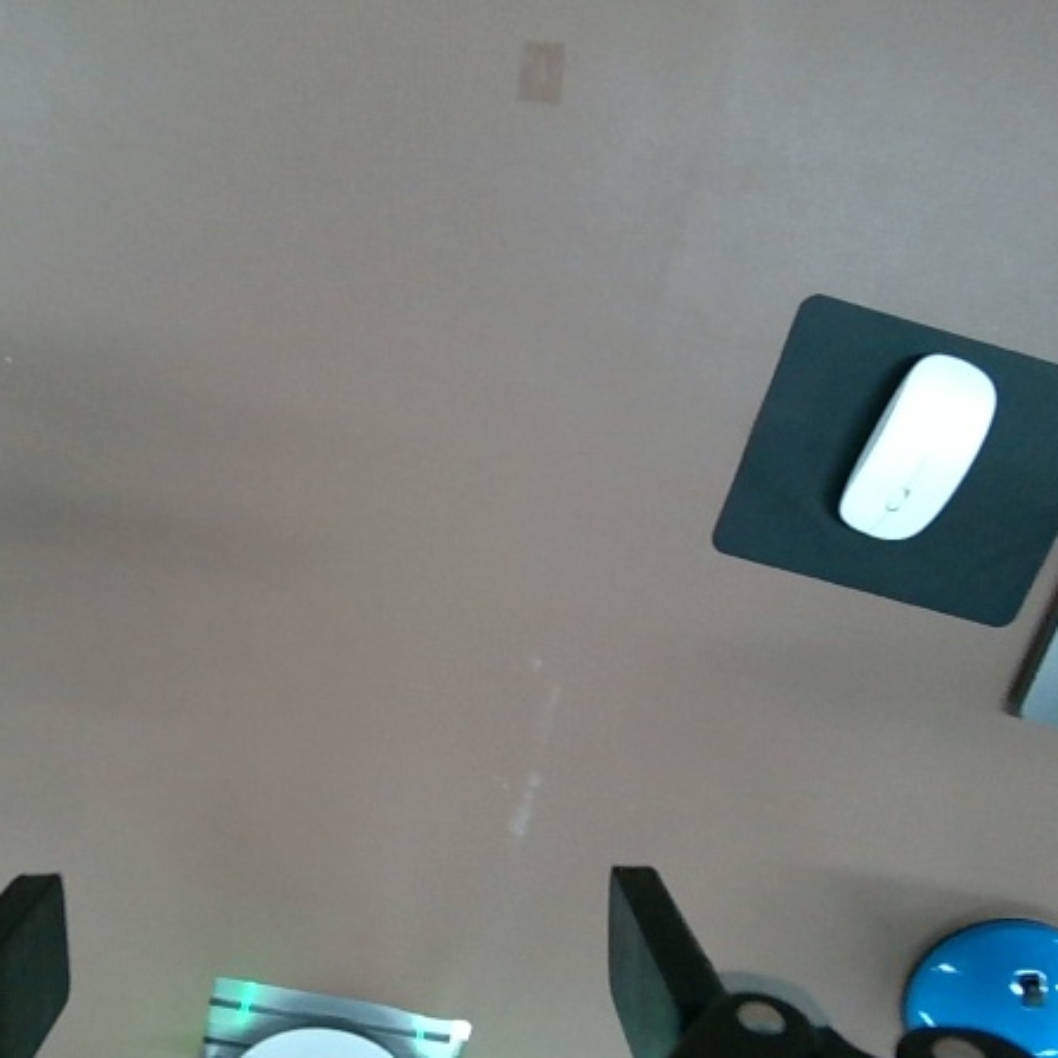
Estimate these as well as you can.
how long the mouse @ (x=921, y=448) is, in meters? 0.110 m
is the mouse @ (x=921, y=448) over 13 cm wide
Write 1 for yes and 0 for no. 0
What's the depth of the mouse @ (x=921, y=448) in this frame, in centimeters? 52.6 cm
